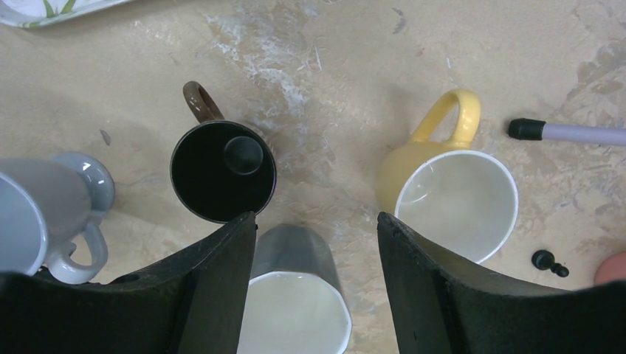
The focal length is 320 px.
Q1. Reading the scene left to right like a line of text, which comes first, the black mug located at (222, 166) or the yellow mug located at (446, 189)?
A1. the black mug

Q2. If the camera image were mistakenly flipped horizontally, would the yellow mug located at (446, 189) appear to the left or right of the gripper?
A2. left

